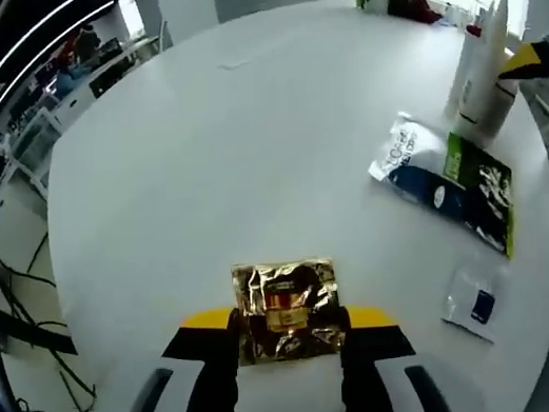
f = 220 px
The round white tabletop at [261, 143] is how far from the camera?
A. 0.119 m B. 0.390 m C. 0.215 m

C. 0.215 m

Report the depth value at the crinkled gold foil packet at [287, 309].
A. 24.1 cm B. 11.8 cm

B. 11.8 cm

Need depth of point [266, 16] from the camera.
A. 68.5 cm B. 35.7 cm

A. 68.5 cm

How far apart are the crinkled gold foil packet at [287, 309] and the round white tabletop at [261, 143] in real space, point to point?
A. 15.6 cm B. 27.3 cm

A. 15.6 cm

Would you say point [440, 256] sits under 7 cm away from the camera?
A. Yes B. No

B. No

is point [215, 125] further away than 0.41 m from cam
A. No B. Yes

A. No

